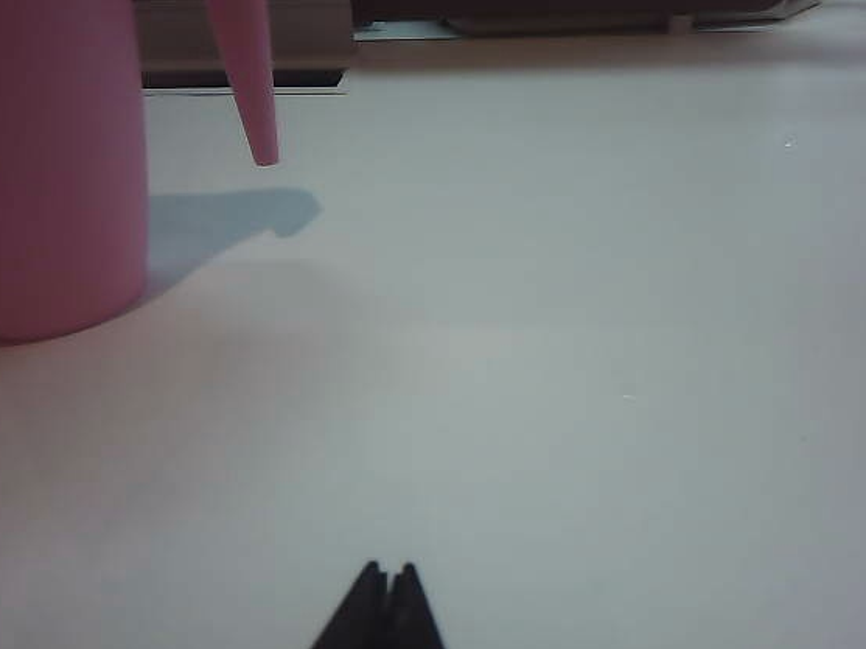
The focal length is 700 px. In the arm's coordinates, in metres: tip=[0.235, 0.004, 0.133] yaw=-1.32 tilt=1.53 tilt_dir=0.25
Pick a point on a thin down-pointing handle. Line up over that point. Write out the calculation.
Thin down-pointing handle: pixel (240, 47)
Spot straight below the gripper: below the picture
Gap right in the picture ≈ -0.091 m
Gap up in the picture ≈ 0.264 m
Picture right, in the arm's axes = (cos(yaw), sin(yaw)) = (cos(-1.32), sin(-1.32)) = (0.248, -0.969)
Picture up, in the arm's axes = (-sin(yaw), cos(yaw)) = (0.969, 0.248)
Move = gap right × picture right + gap up × picture up = -0.091 × (0.248, -0.969) + 0.264 × (0.969, 0.248) = (0.233, 0.154) m
Target = tip + move = (0.235, 0.004) + (0.233, 0.154) = (0.468, 0.158) m
Distance to move = √(0.233² + 0.154²) = 0.279 m
Lined up before moving (within 0.02 m)? 0.279 ≥ 0.02, so no
